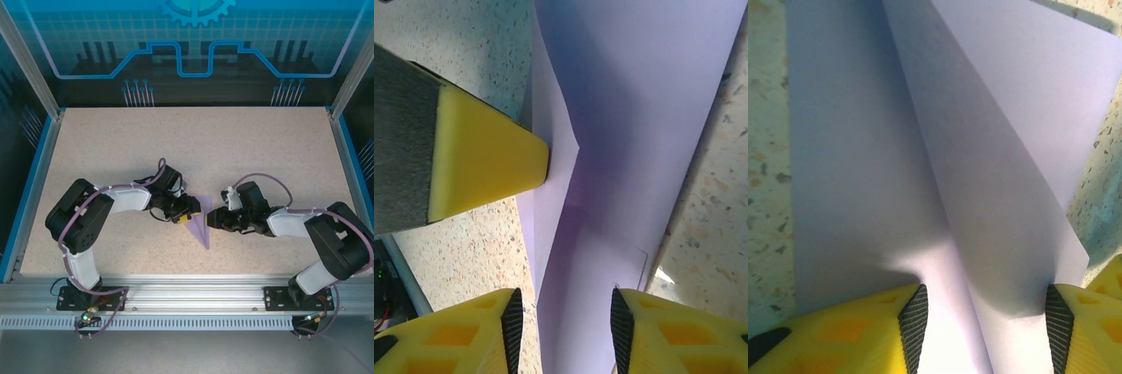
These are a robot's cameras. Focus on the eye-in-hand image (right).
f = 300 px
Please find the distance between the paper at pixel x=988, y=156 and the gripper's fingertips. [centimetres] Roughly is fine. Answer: about 5 centimetres
